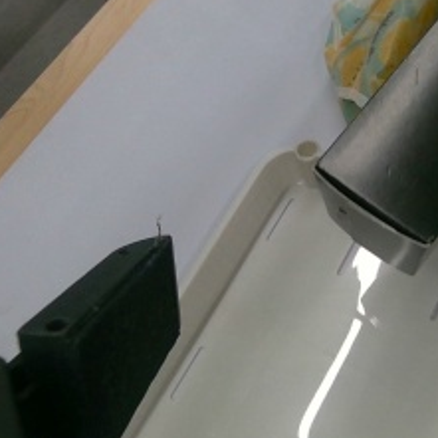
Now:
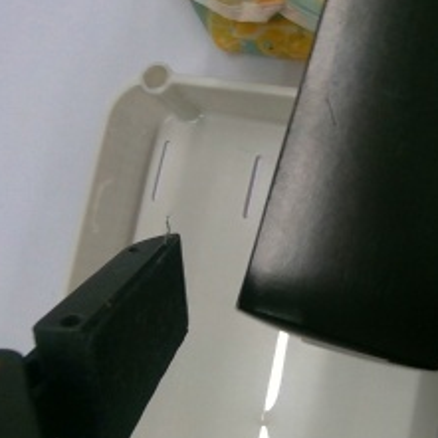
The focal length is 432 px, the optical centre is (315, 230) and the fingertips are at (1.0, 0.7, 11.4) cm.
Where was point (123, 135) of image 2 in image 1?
[265, 184]
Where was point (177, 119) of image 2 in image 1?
[305, 185]
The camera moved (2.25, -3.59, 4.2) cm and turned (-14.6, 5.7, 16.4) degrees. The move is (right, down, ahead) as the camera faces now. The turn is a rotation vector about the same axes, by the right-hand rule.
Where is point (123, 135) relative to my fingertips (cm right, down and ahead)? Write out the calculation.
Same point in image 1: (265, 184)
Lens distortion: small
With the camera's turn undone = (265, 184) rotated by (14.6, -5.7, -16.4) degrees = (189, 91)
Shift in x = 189 − 123 = 66 px
Pixels from centre = 189 − 315 = -126 px
Depth = (focal length × move right − pixels from centre × move ahead) / shift = (432 × 2.25 − (-126) × 4.2) / 66 = (972 − (-529.2)) / 66 = 1501.2 / 66 = 22.7 cm
Right of the camera = (x − centre x) × depth / focal length = (123 − 315) × 22.7 / 432 = -10.1 cm
Down from the camera = (y − centre y) × depth / focal length = (135 − 230) × 22.7 / 432 = -5.0 cm
From the fingertips = (right, down, depth) − fingertips = (-10.1, -5.0, 22.7) − (1.0, 0.7, 11.4) = (-11.1, -5.7, 11.3) cm
Would closing now pinch that exact spot? no
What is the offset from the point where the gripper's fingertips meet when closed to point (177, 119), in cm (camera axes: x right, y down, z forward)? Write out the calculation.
Same point in image 1: (305, 185)
Lens distortion: small
With the camera's turn undone = (305, 185) rotated by (14.6, -5.7, -16.4) degrees = (231, 80)
Shift in x = 231 − 177 = 54 px
Pixels from centre = 231 − 315 = -84 px
Depth = (focal length × move right − pixels from centre × move ahead) / shift = (432 × 2.25 − (-84) × 4.2) / 54 = (972 − (-352.8)) / 54 = 1324.8 / 54 = 24.5 cm
Right of the camera = (x − centre x) × depth / focal length = (177 − 315) × 24.5 / 432 = -7.8 cm
Down from the camera = (y − centre y) × depth / focal length = (119 − 230) × 24.5 / 432 = -6.3 cm
From the fingertips = (right, down, depth) − fingertips = (-7.8, -6.3, 24.5) − (1.0, 0.7, 11.4) = (-8.8, -7.0, 13.1) cm
Would closing now pinch that exact spot? no
